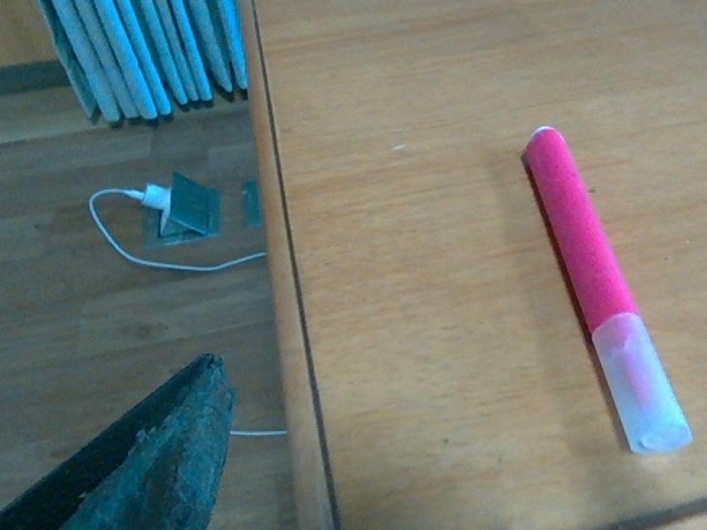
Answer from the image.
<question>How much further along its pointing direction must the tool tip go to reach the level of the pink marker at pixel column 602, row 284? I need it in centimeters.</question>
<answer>8.8</answer>
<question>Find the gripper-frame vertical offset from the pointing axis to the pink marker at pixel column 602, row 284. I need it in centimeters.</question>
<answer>3.8 down</answer>
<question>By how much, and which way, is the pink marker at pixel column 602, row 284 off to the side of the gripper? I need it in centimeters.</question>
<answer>4.6 to the right</answer>
